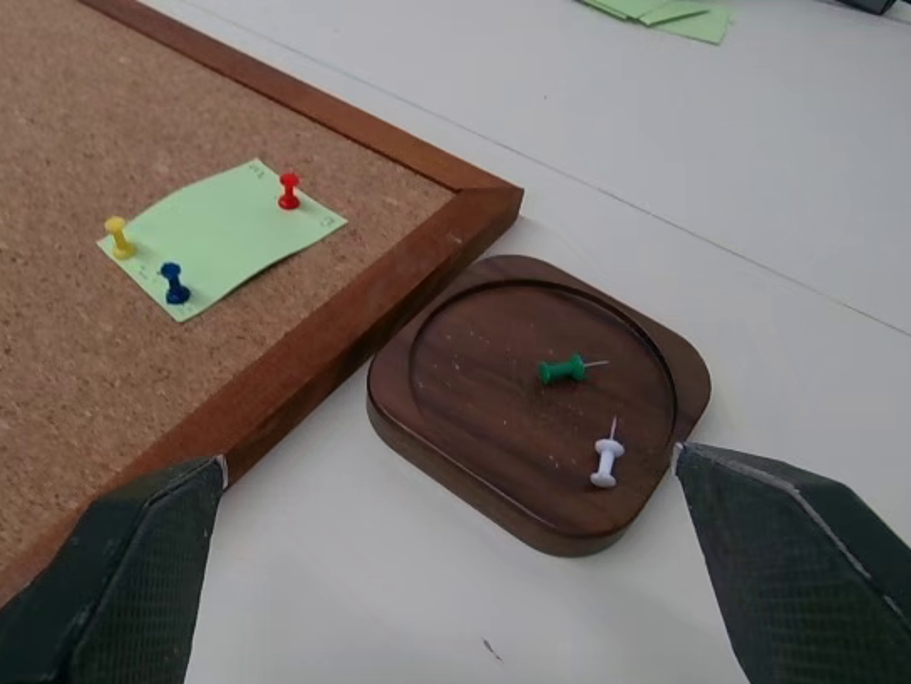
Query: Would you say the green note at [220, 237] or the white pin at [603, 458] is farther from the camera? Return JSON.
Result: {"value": "green note"}
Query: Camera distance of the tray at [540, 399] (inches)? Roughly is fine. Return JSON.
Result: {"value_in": 8}
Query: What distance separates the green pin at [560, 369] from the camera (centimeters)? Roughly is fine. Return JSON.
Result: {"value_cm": 20}
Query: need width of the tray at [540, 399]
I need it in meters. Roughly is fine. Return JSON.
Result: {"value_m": 0.09}
